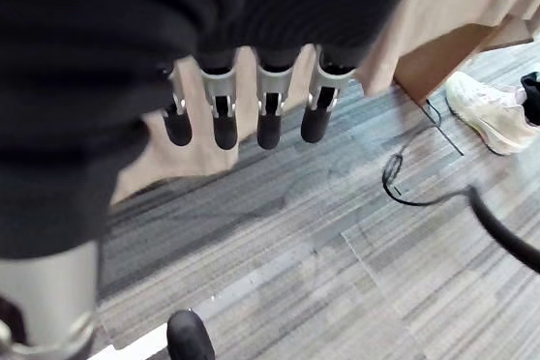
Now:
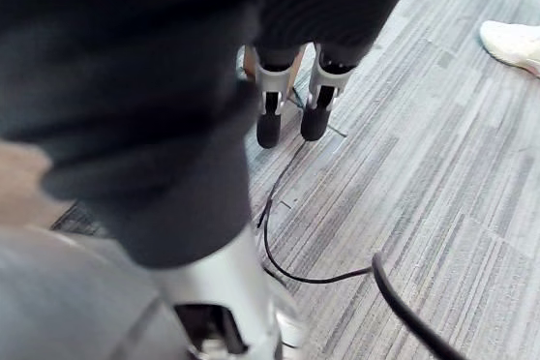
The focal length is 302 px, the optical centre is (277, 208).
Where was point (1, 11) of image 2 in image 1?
out of view
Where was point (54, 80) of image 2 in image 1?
out of view
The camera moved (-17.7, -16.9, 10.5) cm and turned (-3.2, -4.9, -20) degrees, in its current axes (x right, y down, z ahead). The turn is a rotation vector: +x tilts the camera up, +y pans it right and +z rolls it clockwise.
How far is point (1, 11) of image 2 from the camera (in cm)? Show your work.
In image 1: out of view, so can't triangulate
Estimated depth ≈ 98.5 cm
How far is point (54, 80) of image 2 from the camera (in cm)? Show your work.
In image 1: out of view, so can't triangulate
Estimated depth ≈ 84.4 cm
